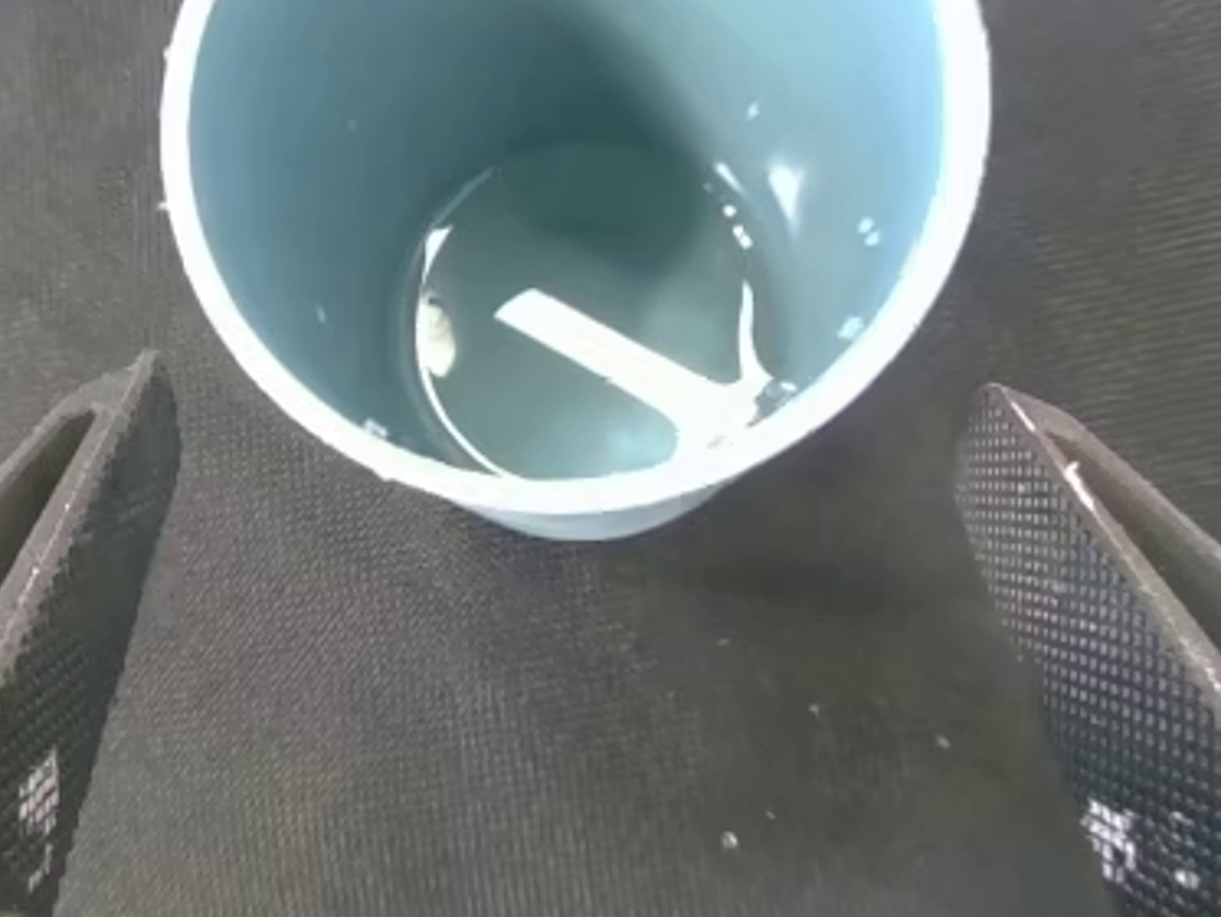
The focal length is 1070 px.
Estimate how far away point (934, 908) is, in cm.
17.7
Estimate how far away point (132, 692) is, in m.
0.195
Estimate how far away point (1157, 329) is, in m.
0.185
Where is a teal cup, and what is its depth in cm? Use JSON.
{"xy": [545, 299], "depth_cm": 17.9}
